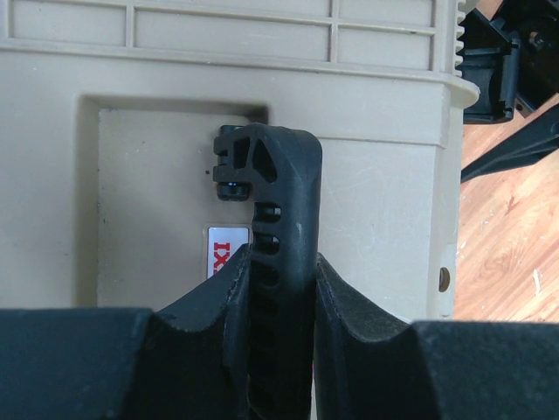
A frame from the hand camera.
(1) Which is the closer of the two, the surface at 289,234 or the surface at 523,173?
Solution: The surface at 289,234.
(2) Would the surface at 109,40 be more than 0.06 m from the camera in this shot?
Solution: Yes.
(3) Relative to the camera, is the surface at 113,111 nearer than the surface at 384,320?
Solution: No.
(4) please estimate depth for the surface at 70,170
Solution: 0.136 m.
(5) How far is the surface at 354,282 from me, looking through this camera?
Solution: 0.153 m.
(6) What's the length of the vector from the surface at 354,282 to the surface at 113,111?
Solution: 0.128 m.
